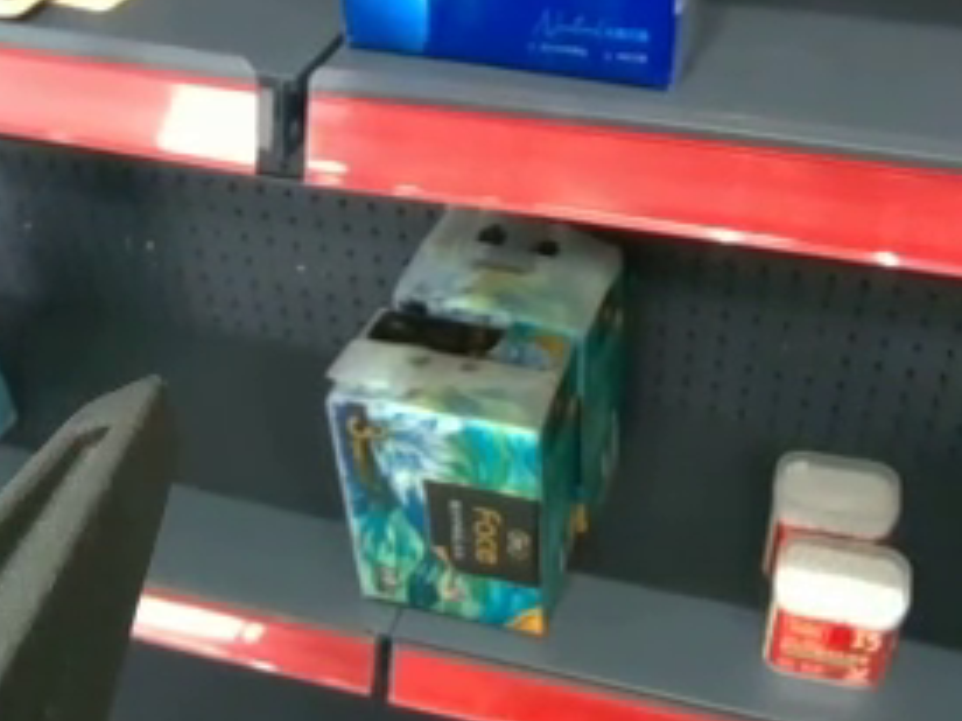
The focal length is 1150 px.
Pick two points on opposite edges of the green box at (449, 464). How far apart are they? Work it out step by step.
Physical size ≈ 19.1 cm
Opposite edges: (441, 609), (457, 323)
Size in the image = sqrt((457 - 441)^2 + (609 - 323)^2) = 286 px
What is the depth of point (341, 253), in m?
0.894
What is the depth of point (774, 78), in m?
0.508
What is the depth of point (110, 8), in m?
0.551
